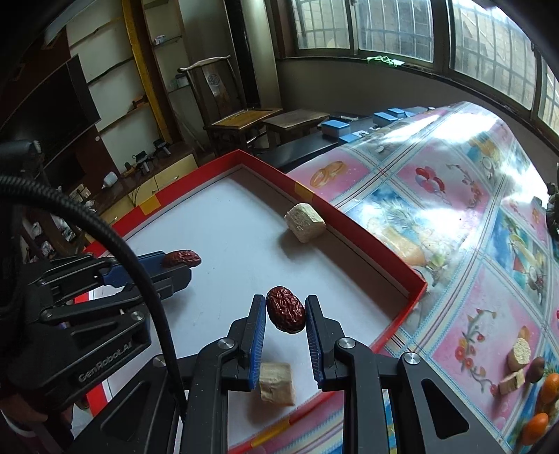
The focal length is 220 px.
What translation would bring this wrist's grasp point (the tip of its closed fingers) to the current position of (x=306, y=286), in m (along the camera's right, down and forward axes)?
(0.018, -0.008, 0.032)

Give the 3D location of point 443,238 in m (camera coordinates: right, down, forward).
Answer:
(0.170, -0.010, 0.178)

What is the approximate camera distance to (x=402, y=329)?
0.447ft

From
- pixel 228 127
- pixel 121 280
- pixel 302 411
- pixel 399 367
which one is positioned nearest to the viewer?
pixel 399 367

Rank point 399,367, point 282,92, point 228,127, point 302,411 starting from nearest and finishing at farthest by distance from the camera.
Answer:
1. point 399,367
2. point 302,411
3. point 228,127
4. point 282,92

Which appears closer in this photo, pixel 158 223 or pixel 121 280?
pixel 121 280

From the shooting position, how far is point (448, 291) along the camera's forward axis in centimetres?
14.5

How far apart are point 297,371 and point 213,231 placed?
0.15 meters

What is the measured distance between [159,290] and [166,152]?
1707mm

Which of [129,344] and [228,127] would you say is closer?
[129,344]

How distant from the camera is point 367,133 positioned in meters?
0.30

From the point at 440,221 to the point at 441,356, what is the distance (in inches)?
5.82

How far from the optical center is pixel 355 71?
98.7cm

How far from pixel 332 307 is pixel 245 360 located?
0.09 metres

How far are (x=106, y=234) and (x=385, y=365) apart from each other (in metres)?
0.10

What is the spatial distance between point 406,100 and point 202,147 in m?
1.65

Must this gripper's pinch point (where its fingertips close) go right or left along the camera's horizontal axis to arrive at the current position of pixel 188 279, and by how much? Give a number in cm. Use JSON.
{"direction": "left", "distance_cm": 7.1}

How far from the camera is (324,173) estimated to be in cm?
24.3

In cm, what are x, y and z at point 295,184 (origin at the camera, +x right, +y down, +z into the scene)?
(1.4, -6.2, 20.3)

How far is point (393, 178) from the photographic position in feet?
0.74

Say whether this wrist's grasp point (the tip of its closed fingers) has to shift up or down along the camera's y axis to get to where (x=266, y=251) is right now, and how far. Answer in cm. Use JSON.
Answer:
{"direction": "up", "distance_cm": 3.3}

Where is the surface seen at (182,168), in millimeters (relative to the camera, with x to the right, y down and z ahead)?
(-725, -587, 1394)

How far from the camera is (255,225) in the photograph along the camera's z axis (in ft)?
0.67

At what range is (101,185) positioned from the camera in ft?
4.34

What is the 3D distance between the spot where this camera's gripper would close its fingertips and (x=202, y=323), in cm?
6.6

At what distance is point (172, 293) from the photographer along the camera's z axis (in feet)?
0.42

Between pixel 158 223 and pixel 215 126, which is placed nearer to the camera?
pixel 158 223
